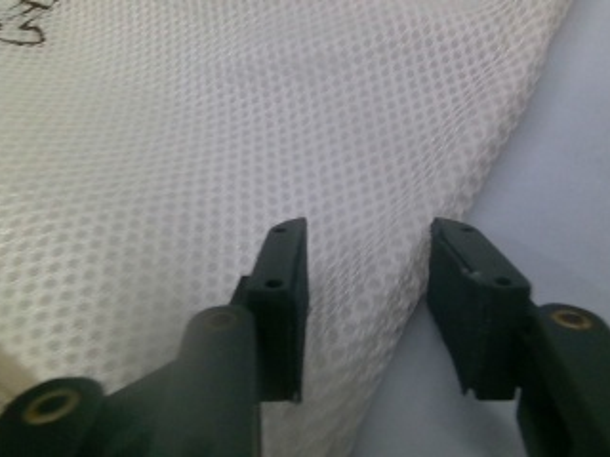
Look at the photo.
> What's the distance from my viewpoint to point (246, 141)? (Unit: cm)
12.9 centimetres.
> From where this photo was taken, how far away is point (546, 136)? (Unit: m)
0.124 metres.
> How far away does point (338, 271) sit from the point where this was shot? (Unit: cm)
9.6 centimetres.
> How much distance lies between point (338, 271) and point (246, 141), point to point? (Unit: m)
0.056 metres.
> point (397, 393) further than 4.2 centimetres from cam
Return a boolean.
True
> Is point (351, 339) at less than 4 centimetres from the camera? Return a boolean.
False
